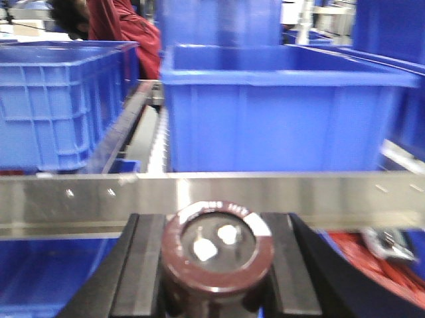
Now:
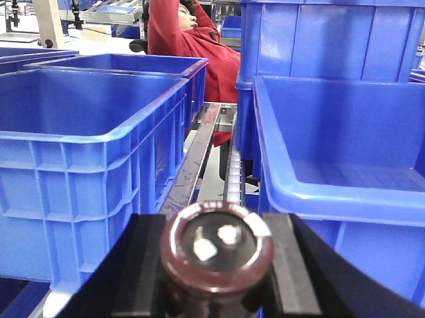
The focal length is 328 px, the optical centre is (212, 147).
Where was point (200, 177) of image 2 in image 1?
[135, 122]
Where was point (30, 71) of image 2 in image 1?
out of view
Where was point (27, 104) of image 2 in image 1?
out of view
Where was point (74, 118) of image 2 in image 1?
hidden
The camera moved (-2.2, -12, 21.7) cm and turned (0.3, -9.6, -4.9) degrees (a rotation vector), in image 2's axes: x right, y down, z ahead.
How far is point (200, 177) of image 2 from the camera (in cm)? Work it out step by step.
Match in image 1: (135, 122)
Lens distortion: small
Without the rotation = (135, 122) rotated by (-0.3, 9.6, 4.9) degrees = (194, 120)
Disparity in y = 120 - 177 = -57 px
Pixels from centre = 120 - 147 = -27 px
Depth = (focal length * move down - pixels from centre * move ahead) / disparity = (328 * (-12) - (-27) * 21.7) / (-57) = (-3936 - (-585.9)) / (-57) = -3350.1 / (-57) = 58.8 cm
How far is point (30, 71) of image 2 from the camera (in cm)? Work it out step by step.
Match in image 1: out of view, so can't triangulate
Depth by eye ~ 64.6 cm
